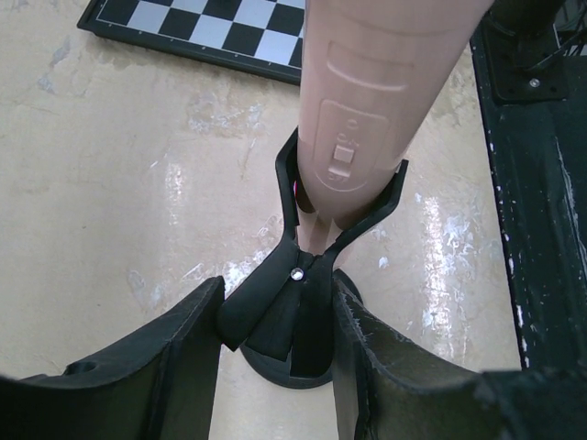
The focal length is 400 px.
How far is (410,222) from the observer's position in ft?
1.179

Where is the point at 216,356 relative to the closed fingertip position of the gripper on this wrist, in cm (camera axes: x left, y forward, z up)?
(1.9, -1.4, -2.1)

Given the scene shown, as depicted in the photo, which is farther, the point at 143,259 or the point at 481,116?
the point at 481,116

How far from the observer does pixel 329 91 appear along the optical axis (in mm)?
91

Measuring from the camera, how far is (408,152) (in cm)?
38.0

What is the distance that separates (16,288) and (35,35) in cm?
28.4

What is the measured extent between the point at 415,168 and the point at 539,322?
0.559ft

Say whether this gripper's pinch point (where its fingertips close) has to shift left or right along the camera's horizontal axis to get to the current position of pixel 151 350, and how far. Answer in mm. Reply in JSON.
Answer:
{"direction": "left", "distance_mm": 23}

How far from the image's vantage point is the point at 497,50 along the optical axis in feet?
1.307

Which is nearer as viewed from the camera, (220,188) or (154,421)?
(154,421)

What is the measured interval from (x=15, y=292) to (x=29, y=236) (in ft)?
0.172

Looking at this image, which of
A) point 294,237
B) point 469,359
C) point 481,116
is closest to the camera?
point 294,237

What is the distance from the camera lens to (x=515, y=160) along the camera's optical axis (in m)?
0.369

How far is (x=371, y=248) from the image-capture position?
353mm

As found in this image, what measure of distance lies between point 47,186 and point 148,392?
385 millimetres

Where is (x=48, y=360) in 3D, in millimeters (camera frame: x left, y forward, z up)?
(210, 335, -121)

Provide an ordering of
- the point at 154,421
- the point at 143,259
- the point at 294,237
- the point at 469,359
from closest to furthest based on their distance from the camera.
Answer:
the point at 154,421, the point at 294,237, the point at 469,359, the point at 143,259

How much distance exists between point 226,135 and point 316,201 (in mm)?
284

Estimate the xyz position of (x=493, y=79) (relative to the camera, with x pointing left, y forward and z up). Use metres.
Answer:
(-0.200, 0.391, 0.141)

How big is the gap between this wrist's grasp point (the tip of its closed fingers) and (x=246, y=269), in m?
0.208

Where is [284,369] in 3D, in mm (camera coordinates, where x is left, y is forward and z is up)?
(7, 319, -122)

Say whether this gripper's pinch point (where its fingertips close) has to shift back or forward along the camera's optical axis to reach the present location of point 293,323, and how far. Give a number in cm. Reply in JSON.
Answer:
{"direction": "back", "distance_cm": 2.7}

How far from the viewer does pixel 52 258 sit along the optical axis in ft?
1.188

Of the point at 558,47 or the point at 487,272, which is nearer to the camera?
the point at 487,272

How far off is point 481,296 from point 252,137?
0.257m

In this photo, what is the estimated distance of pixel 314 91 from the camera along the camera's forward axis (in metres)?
0.096

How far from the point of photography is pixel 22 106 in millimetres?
412
